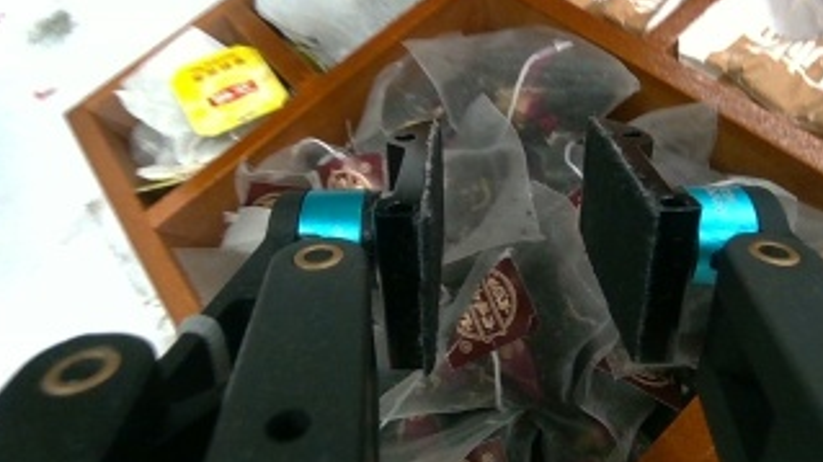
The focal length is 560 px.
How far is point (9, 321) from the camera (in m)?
0.21
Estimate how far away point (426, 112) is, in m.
0.15
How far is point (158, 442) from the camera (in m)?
0.05
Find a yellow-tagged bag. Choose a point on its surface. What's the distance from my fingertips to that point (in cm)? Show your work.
Where the fingertips would meet: pixel (513, 241), depth ≈ 11.2 cm
Yellow-tagged bag: pixel (228, 89), depth ≈ 16.8 cm
Forward = object depth - fingertip depth = 16.8 - 11.2 = 5.6 cm
Right of the fingertips ≈ -8.1 cm
Down from the fingertips ≈ -4.2 cm
Straight-line distance = √(forward² + right² + down²) = √(5.6² + (-8.1)² + (-4.2)²) = 10.7 cm
